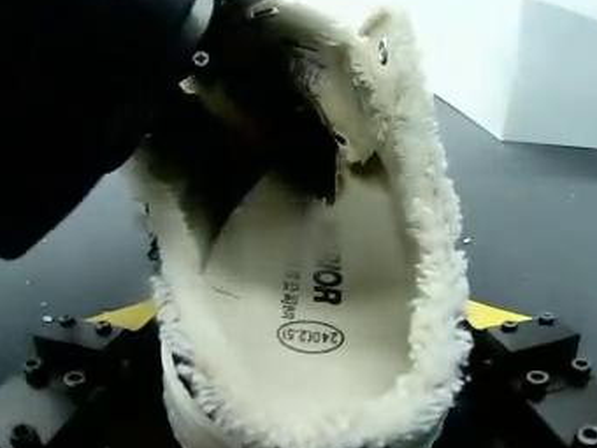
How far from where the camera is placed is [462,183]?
0.23m

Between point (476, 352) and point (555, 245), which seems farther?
point (555, 245)

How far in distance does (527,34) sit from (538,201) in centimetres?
16.6

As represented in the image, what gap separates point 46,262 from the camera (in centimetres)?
14.3

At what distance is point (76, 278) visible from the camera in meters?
0.14

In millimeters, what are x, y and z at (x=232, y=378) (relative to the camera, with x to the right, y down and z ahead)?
(-13, 31, 68)

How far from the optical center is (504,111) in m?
0.30

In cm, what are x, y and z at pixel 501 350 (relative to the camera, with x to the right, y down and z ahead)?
(4.4, 2.9, 6.9)

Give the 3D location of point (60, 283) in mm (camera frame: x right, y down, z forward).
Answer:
(-100, 29, 133)

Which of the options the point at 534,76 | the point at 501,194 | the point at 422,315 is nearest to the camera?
the point at 422,315

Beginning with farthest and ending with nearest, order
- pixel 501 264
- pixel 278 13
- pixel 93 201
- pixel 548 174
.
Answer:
pixel 548 174, pixel 93 201, pixel 501 264, pixel 278 13

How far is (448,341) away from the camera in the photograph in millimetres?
67

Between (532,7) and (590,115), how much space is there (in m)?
0.14

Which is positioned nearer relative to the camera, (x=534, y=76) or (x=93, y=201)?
(x=93, y=201)

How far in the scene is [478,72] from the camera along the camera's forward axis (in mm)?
340

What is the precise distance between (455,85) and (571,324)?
36.2cm

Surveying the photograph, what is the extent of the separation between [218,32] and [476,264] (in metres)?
0.14

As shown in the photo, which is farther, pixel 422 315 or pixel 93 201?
pixel 93 201

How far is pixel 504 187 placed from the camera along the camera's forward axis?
0.745 ft

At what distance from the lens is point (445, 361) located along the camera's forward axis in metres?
0.07

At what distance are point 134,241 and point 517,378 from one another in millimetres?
159

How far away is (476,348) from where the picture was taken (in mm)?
81

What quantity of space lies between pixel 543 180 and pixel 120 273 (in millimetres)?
283
